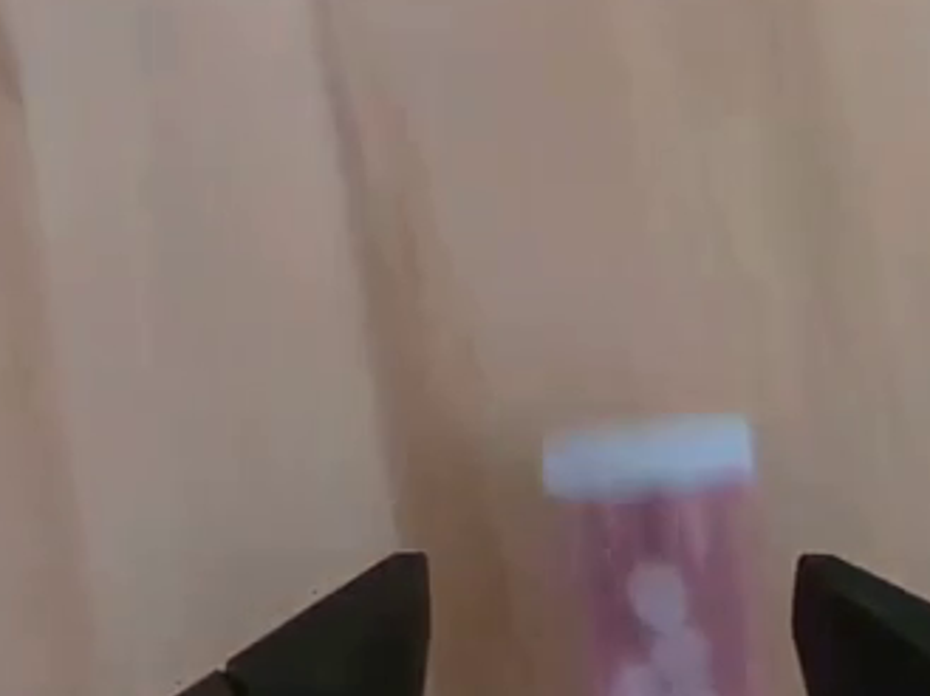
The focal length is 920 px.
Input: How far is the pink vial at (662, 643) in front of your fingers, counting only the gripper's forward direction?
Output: ~13 mm
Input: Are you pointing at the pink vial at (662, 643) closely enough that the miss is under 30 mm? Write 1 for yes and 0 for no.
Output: 1
